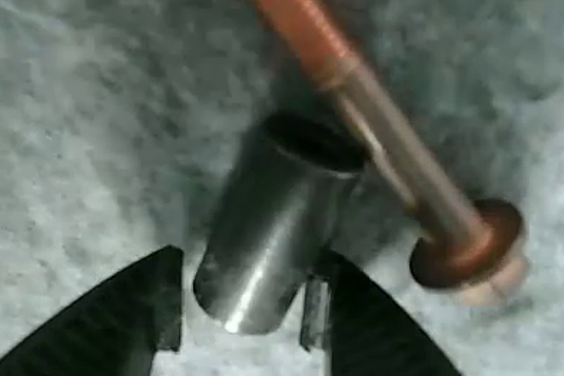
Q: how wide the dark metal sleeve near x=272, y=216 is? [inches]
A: About 0.8 in, judging by the image.
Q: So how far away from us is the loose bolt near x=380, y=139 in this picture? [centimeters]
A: Approximately 10.2 cm.
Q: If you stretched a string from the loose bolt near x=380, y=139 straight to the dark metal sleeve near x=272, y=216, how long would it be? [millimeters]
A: Estimated: 21 mm.
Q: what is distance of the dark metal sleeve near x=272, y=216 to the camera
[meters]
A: Around 0.105 m.
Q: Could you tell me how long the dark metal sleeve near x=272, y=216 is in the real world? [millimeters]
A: I make the dark metal sleeve near x=272, y=216 about 38 mm.
